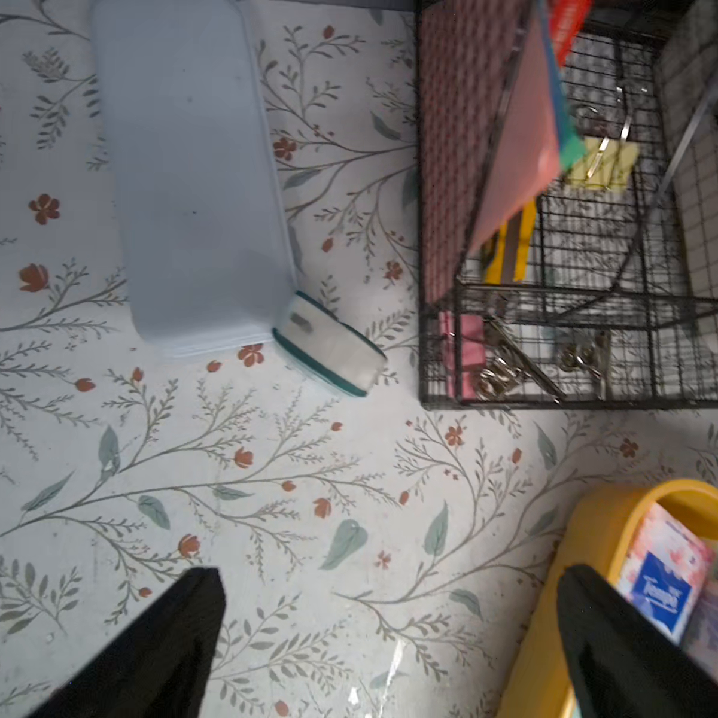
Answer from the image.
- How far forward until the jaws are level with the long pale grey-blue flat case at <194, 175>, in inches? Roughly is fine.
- ~7 in
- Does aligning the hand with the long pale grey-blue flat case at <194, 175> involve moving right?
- no
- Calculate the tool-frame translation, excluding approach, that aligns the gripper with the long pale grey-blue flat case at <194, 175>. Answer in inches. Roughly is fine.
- 4 in left, 3 in up
